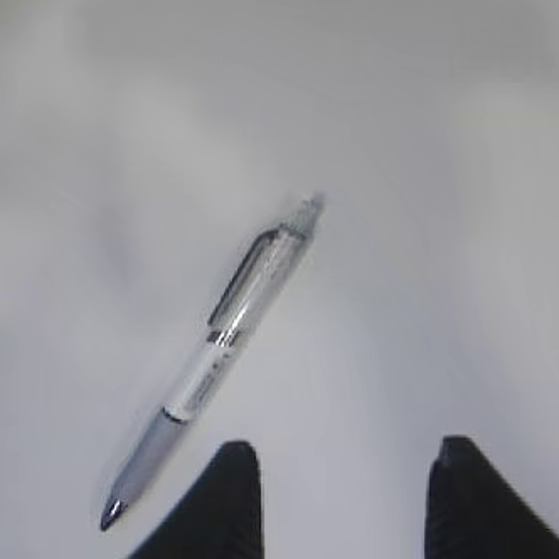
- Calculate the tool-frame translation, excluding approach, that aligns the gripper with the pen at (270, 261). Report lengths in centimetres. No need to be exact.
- 2 cm left, 4 cm down
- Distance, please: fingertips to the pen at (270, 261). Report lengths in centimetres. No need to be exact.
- 18 cm
